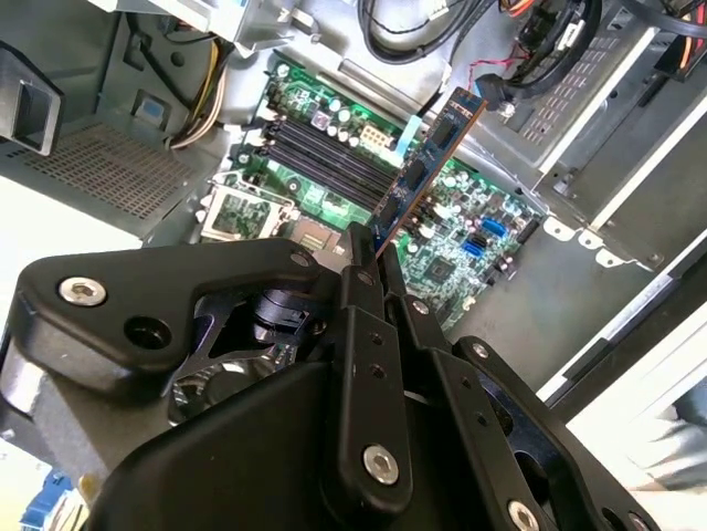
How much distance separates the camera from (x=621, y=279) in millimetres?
268

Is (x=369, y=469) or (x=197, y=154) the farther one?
(x=197, y=154)

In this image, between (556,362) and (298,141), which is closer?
(556,362)

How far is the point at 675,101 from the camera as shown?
0.29 metres

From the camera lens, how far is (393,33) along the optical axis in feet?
1.01

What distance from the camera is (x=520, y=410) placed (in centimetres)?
10.1

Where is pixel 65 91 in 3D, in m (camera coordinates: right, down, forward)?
(-0.183, -0.110, 0.275)

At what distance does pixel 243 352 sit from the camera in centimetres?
10.7

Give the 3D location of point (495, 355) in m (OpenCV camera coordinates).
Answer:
(0.039, 0.025, 0.119)

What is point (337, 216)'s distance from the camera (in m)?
0.36

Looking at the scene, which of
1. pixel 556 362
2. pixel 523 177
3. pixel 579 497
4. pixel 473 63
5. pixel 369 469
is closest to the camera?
pixel 369 469

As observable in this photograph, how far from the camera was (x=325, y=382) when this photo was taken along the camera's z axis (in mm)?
82

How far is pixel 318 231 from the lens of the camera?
36.7cm

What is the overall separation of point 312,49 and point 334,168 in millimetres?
85

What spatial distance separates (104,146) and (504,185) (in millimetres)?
294

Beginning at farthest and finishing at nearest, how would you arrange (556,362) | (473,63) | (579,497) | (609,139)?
(609,139), (473,63), (556,362), (579,497)

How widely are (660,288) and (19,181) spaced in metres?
0.32

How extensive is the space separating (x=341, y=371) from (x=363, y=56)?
29.3 cm

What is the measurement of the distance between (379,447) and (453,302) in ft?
1.14

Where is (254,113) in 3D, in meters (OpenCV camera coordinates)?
(-0.072, -0.112, 0.322)

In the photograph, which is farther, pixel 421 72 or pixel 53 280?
pixel 421 72

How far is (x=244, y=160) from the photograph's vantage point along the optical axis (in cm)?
33.9
